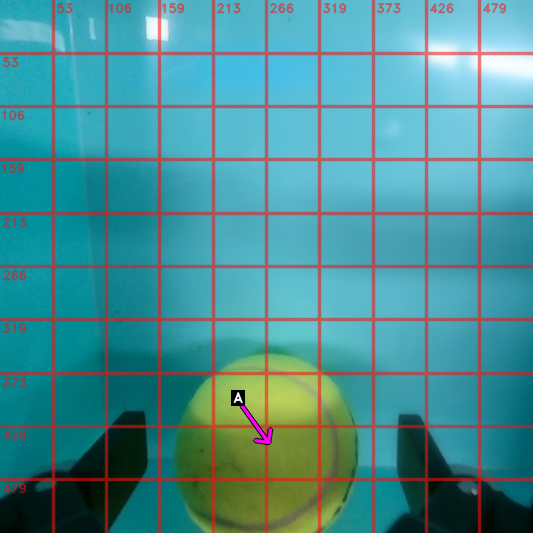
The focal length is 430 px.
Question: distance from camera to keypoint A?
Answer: 5.5 inches

